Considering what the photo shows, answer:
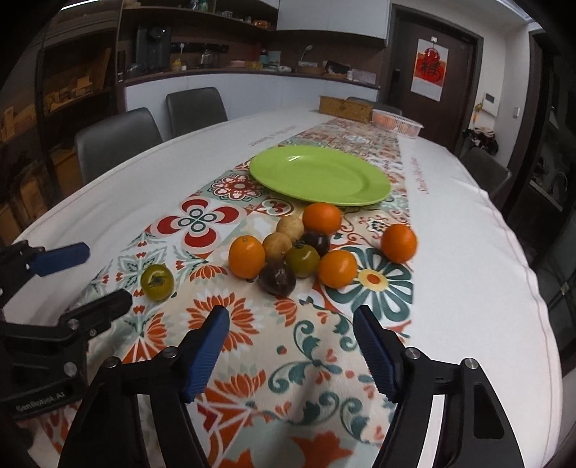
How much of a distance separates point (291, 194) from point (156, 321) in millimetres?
194

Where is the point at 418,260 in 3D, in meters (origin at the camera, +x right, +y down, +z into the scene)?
(0.144, 0.014, 0.222)

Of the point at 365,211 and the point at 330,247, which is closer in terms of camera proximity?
the point at 330,247

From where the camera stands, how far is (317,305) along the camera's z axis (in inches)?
6.76

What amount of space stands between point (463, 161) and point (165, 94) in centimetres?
141.8

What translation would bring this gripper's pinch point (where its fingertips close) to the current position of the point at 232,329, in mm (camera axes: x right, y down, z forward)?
(-43, 22, 19)

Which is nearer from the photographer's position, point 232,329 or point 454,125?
point 232,329

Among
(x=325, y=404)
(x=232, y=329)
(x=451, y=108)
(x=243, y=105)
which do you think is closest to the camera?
(x=325, y=404)

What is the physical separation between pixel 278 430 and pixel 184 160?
0.453 meters

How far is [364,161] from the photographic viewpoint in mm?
376

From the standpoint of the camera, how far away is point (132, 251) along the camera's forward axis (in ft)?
0.635

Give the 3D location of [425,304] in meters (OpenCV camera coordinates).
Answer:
(0.125, 0.053, 0.176)

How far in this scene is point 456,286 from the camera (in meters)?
0.195

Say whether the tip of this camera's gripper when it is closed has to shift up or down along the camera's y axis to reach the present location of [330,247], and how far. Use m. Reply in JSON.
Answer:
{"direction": "up", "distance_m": 0.036}

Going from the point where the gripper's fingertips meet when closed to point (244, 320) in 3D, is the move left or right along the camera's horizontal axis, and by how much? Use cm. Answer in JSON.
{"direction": "left", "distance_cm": 3.6}

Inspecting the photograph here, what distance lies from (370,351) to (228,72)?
1.626 m

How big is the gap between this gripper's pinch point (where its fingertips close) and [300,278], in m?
0.062

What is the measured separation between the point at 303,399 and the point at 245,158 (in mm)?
393

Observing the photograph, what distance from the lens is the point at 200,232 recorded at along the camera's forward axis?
0.224m

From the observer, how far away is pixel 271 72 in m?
1.479

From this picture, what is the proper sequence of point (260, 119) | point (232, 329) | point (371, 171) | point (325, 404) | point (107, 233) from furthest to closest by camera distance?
point (260, 119) > point (371, 171) > point (107, 233) > point (232, 329) > point (325, 404)

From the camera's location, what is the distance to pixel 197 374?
69 mm

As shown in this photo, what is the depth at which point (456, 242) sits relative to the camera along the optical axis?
10.14 inches

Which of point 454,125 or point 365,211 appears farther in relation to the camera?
point 454,125

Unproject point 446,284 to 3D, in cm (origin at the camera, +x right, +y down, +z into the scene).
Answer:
(16.8, 4.0, 19.7)

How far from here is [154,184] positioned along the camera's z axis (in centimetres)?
30.4

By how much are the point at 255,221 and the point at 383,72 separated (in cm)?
228.5
